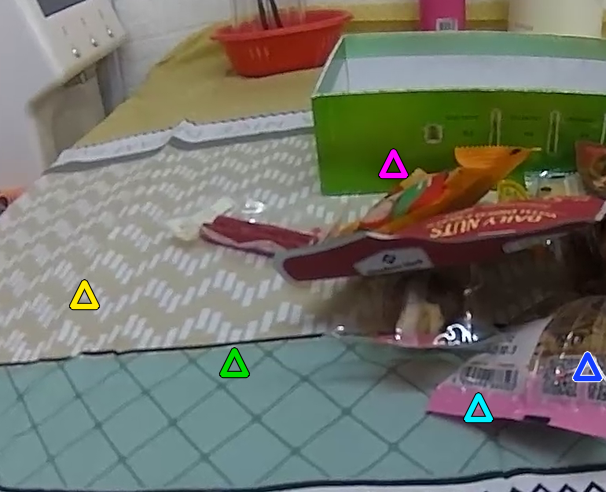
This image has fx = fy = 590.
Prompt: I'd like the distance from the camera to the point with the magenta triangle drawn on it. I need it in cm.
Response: about 36.5 centimetres

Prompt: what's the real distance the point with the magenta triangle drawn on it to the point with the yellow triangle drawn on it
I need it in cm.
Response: about 20.3 centimetres

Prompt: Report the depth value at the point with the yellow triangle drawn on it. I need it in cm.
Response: about 32.7 centimetres

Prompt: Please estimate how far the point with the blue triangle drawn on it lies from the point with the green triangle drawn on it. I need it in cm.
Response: about 15.0 centimetres

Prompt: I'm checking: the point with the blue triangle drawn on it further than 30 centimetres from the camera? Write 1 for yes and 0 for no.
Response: 0

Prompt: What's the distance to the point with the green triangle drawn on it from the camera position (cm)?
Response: about 25.6 centimetres

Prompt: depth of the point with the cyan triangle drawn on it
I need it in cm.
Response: about 19.7 centimetres

